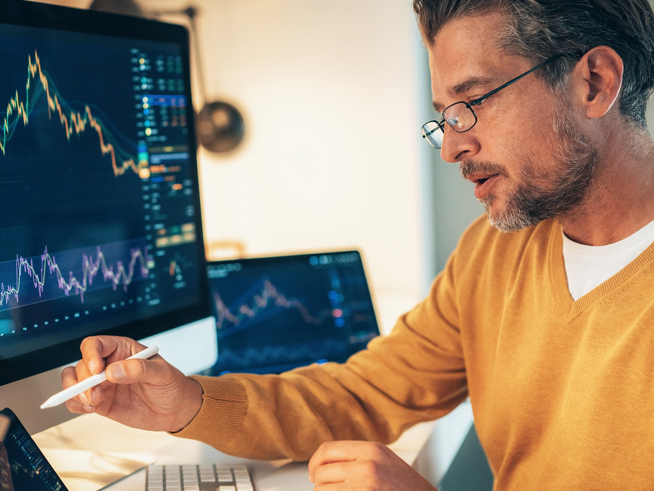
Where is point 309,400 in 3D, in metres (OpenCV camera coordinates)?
(-0.03, 0.22, 0.89)

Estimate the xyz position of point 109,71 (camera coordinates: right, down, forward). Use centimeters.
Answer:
(-29, -23, 82)

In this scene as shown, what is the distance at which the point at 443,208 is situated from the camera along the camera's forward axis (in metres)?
1.77

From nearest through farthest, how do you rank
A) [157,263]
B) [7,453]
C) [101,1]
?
[7,453] → [157,263] → [101,1]

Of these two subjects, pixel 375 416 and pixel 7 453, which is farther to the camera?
pixel 375 416

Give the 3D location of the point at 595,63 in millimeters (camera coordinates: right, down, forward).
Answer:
(358, -242, 830)

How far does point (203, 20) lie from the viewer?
5.66ft

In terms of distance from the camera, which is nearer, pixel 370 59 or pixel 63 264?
pixel 63 264

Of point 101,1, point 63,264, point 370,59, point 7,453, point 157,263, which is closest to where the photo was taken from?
point 7,453

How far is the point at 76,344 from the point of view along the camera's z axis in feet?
2.52

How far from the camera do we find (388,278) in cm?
173

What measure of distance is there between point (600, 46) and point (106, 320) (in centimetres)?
75

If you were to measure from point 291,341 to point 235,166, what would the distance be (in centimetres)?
73

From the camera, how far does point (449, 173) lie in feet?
5.71

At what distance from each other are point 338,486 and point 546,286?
1.37 feet

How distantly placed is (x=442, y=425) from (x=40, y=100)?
0.80 metres

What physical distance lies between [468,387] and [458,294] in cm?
17

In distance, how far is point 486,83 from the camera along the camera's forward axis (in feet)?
2.70

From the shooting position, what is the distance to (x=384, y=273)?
5.68ft

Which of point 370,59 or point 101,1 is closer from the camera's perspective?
point 101,1

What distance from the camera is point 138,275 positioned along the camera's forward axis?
0.87 metres

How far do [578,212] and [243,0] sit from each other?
1191 millimetres

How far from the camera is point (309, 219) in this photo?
69.5 inches
